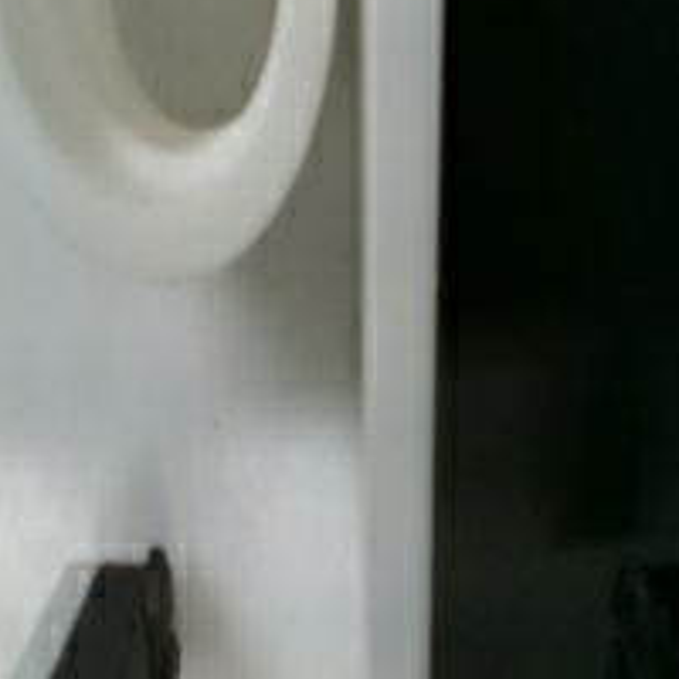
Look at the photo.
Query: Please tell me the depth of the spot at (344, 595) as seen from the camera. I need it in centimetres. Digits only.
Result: 9.1
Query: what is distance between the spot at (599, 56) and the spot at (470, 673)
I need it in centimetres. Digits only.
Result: 6.2
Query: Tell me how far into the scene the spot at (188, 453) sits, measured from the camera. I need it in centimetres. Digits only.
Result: 8.6
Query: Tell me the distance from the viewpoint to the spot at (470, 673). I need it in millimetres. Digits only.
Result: 97
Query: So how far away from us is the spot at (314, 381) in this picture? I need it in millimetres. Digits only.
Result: 83
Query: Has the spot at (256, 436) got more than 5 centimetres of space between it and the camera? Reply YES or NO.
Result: YES
